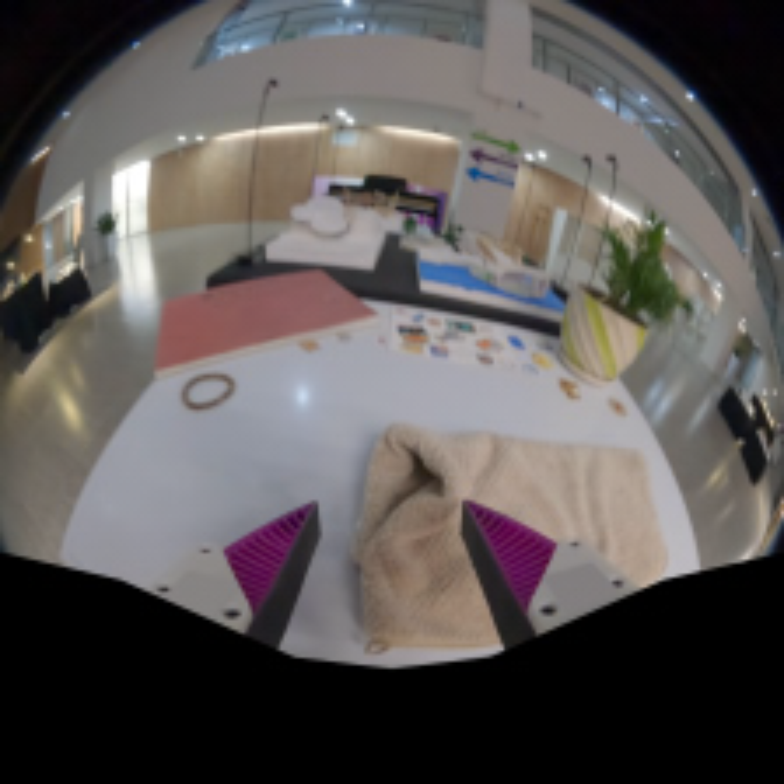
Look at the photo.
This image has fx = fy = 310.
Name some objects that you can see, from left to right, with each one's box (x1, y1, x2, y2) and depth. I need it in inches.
- pink book: [154, 270, 378, 378], 16.1 in
- beige towel: [354, 424, 668, 651], 7.5 in
- black chair: [364, 175, 406, 196], 124.0 in
- sticker sheet: [388, 304, 560, 374], 20.6 in
- directional sign: [469, 147, 518, 168], 98.2 in
- striped plant pot: [560, 287, 648, 385], 16.9 in
- green potted plant: [560, 214, 693, 385], 16.4 in

